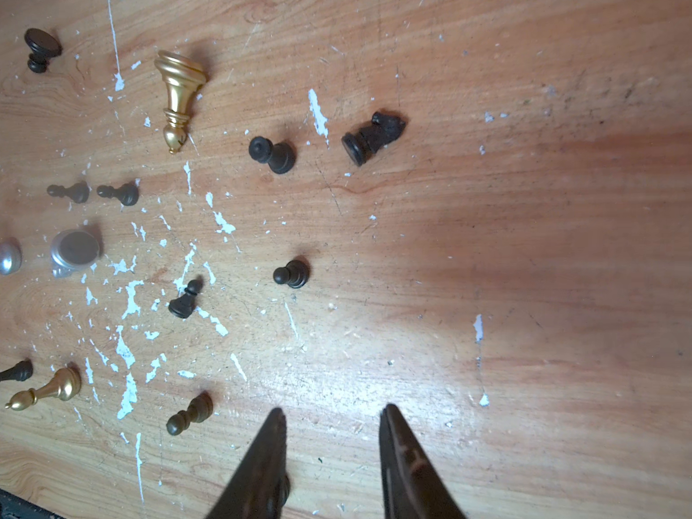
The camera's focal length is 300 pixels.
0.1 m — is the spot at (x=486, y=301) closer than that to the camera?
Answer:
nope
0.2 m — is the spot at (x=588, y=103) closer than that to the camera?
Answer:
yep
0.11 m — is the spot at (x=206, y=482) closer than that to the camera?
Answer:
nope
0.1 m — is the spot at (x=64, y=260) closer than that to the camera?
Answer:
nope
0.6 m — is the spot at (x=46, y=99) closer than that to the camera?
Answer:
yep
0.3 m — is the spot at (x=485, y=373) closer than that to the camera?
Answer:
yep
